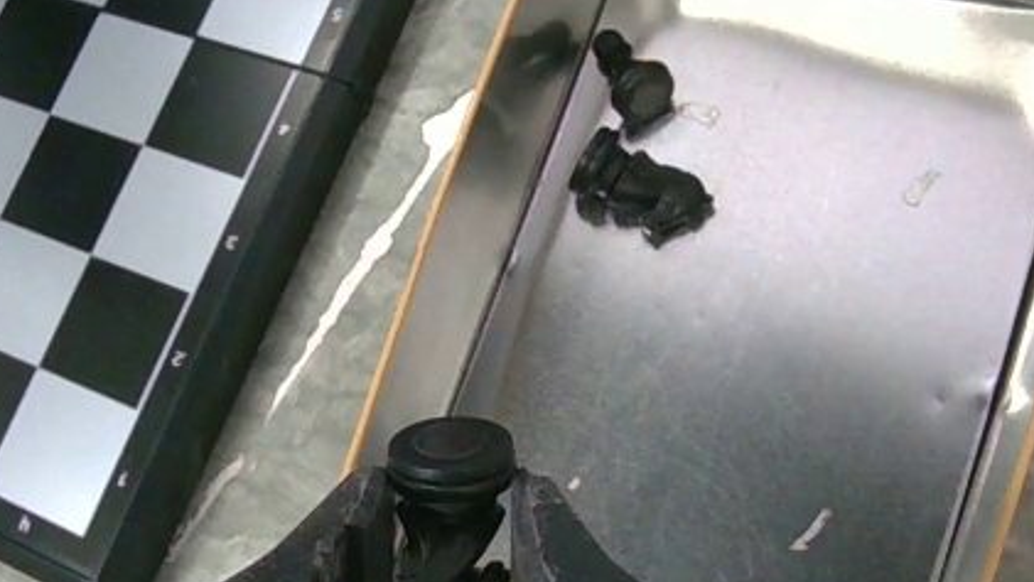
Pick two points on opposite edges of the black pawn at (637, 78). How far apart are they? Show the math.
Physical size ≈ 2.3 cm
Opposite edges: (623, 38), (654, 124)
Apparent size = √((654 - 623)² + (124 - 38)²) = 91 px
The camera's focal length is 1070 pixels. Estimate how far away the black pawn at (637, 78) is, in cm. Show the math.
Distance = focal length × physical size / apparent size = 1070 × 2.3 / 91 = 27.0 cm
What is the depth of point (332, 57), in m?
0.27
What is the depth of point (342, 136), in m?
0.28
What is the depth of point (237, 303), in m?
0.26
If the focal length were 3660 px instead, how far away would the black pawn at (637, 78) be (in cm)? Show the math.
Distance = focal length × physical size / apparent size = 3660 × 2.3 / 91 = 92.5 cm
